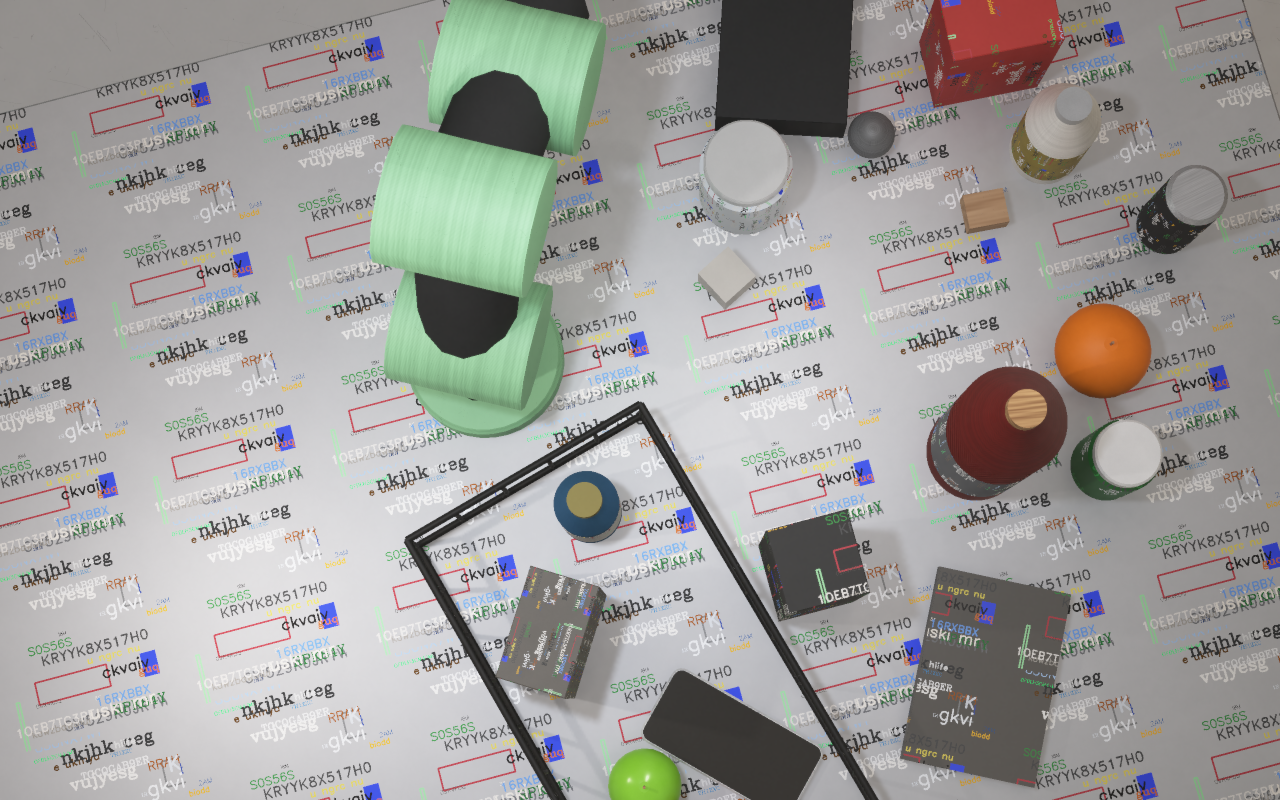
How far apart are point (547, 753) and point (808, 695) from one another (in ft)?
0.811

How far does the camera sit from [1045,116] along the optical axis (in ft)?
6.265

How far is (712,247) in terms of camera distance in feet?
6.679

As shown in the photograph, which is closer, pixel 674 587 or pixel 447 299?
pixel 447 299

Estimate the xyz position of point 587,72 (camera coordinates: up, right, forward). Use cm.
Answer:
(25.0, -4.0, 170.2)

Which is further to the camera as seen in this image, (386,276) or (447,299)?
(386,276)

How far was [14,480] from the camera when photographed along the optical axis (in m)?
2.021

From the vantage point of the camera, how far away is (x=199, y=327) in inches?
80.16

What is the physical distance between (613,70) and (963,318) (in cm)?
39.5

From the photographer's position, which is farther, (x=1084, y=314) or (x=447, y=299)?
(x=1084, y=314)

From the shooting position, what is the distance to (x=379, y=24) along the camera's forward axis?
6.791ft

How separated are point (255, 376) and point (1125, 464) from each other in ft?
2.556

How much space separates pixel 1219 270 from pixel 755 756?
0.609 m

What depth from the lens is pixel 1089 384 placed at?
6.407ft

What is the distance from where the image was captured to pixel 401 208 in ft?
5.338

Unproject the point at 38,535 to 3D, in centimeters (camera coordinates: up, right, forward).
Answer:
(-12.3, -54.4, 201.4)

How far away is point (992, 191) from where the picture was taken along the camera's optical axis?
2013 mm
